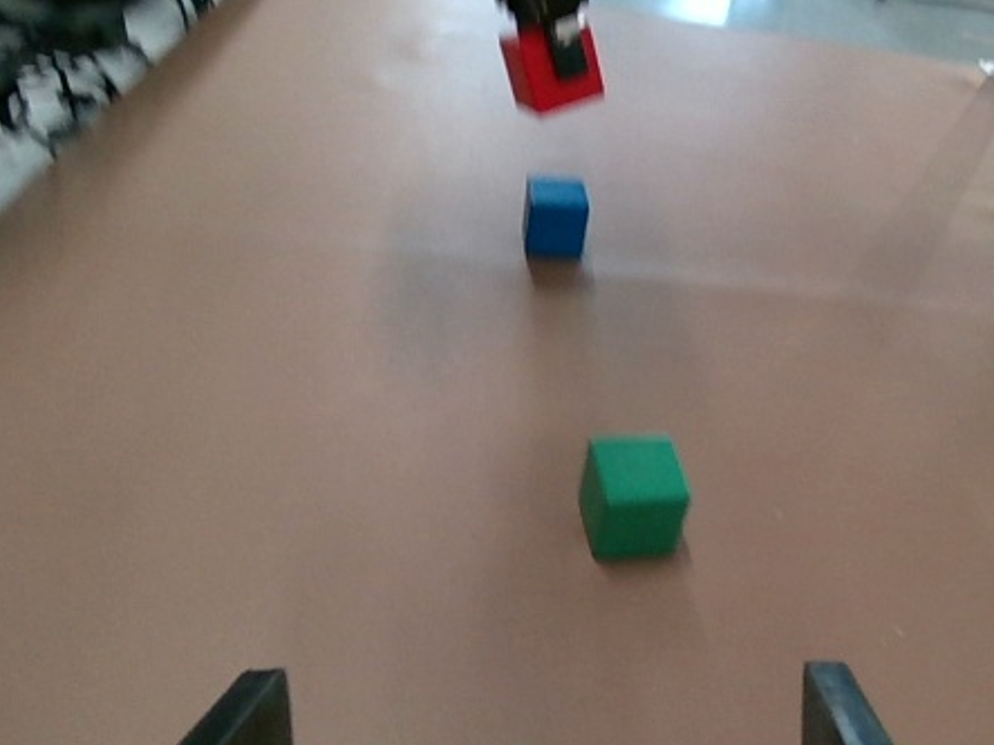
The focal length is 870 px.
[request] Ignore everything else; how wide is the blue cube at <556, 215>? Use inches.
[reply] About 2.0 in, judging by the image.
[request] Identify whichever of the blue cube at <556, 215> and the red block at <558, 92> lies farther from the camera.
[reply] That's the blue cube.
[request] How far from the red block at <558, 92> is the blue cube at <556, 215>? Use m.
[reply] About 0.149 m apart.
